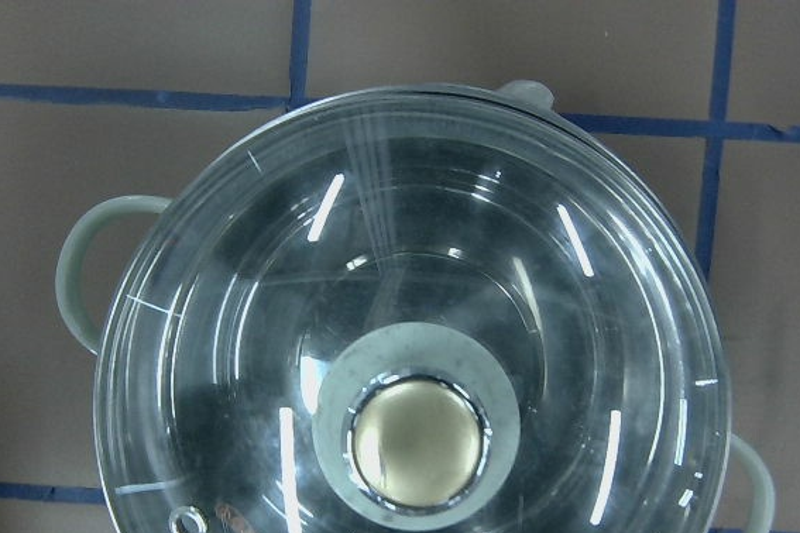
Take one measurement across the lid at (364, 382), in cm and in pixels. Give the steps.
Real size ≈ 24.6 cm
Edge pixels: (96, 382), (725, 382)
Size in pixels = 725 - 96 = 629 px
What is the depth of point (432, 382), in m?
0.194
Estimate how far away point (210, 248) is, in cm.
26.8
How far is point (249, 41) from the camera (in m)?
0.379
